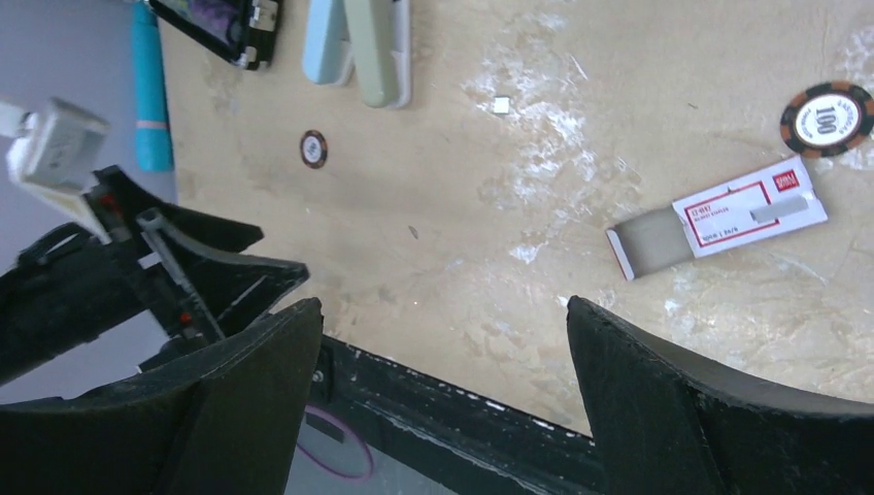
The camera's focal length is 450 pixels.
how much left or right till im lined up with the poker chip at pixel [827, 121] right: 20.9 centimeters
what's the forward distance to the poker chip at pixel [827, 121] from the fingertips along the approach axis 13.3 centimeters
